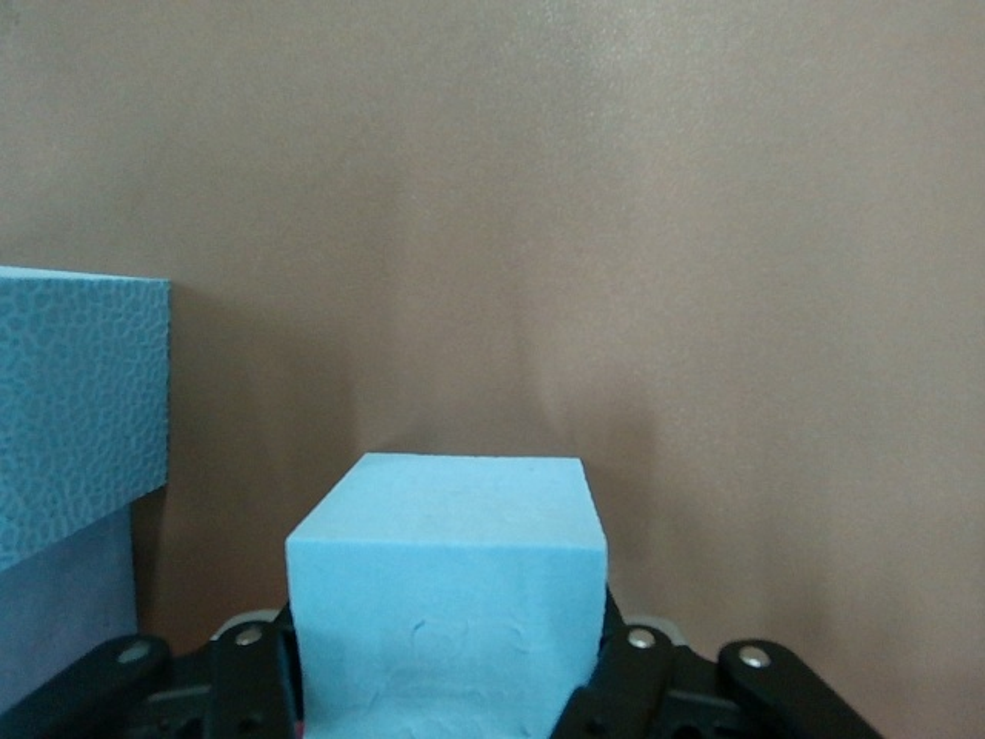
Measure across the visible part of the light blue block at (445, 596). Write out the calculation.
Actual size ≈ 5.7 cm
Edges: (291, 596), (604, 596)
Size in pixels = 604 − 291 = 313 px
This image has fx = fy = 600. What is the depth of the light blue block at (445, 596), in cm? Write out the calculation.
Depth = focal length × actual size / size in pixels = 600 × 5.7 / 313 = 10.9 cm
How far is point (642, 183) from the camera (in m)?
0.15
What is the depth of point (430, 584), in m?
0.11
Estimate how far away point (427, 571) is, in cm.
10.8
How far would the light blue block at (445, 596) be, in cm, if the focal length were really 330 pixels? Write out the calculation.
Depth = focal length × actual size / size in pixels = 330 × 5.7 / 313 = 6.0 cm
